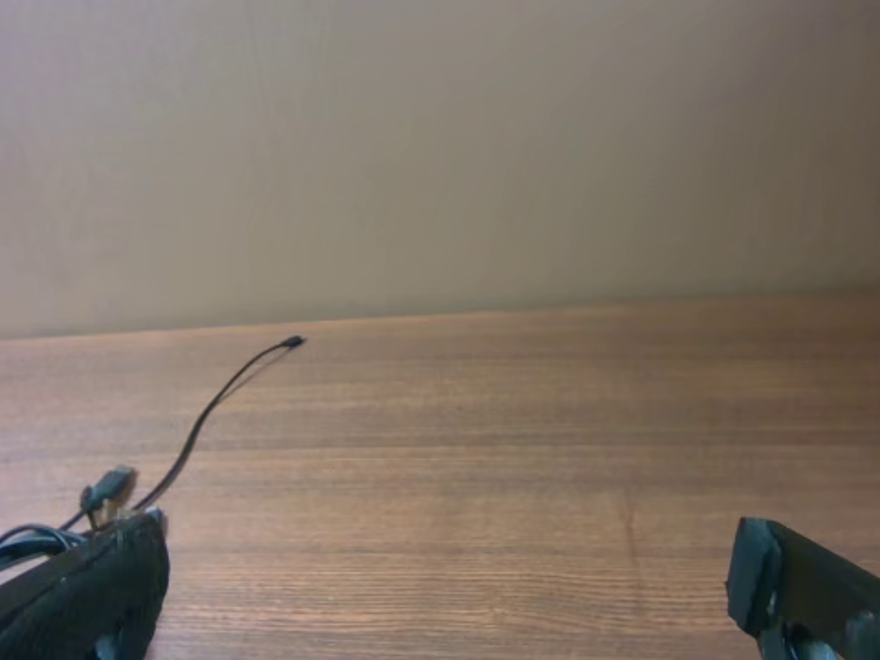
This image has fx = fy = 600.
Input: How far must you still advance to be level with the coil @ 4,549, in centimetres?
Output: It's 17.3cm.
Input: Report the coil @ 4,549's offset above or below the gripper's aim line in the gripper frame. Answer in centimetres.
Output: Go 17.6cm down.
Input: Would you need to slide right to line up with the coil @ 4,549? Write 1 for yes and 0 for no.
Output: 0
